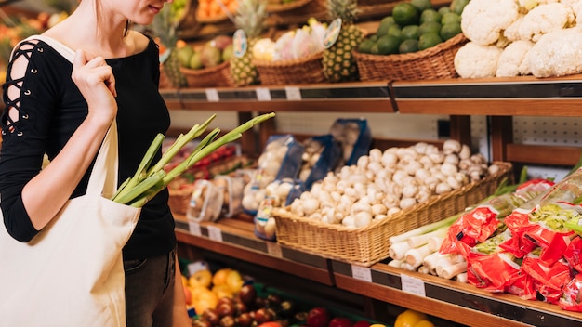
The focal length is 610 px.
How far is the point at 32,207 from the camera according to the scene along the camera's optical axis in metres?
1.19

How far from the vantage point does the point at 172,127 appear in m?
4.69

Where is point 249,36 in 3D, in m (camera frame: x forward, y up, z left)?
(3.10, 0.64, 0.21)

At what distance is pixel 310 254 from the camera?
2.33 meters

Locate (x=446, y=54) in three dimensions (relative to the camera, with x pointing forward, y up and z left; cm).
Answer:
(216, 39, -55)

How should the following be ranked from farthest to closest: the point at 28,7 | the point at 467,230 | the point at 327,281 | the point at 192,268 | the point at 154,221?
the point at 28,7
the point at 192,268
the point at 327,281
the point at 467,230
the point at 154,221

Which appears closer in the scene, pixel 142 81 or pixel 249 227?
pixel 142 81

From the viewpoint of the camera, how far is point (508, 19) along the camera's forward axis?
2.03m

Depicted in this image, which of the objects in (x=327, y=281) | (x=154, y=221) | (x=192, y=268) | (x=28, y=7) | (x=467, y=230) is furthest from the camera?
(x=28, y=7)

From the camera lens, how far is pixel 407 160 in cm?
258

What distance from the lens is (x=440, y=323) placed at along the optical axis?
7.94ft

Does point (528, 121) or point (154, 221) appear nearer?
point (154, 221)

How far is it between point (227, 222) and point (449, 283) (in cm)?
139

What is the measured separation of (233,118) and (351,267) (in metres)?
2.07

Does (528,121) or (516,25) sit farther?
(528,121)

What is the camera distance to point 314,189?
2582mm

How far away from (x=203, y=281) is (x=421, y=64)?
5.62 feet

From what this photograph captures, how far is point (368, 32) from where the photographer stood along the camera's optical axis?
281 centimetres

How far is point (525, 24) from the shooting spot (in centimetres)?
196

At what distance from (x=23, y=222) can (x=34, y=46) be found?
1.23 feet

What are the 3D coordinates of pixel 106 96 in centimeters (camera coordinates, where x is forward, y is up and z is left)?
(122, 13, 37)

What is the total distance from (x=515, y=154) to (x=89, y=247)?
6.23ft

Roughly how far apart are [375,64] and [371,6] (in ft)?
2.06
